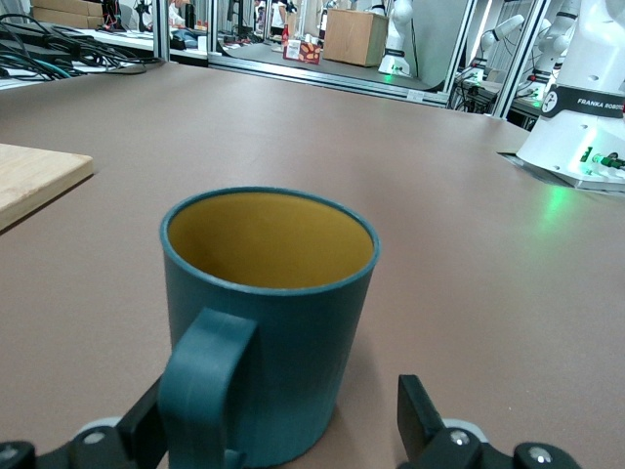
the cup near (270, 264) L-R distance from jaws:
Left 1.2 cm.
wrist image vertical delta from the gripper's centerline to the cup near (270, 264):
Up 4.7 cm.
the cup near (270, 264) forward offset from the jaw tips along the tool axis:
2.8 cm.
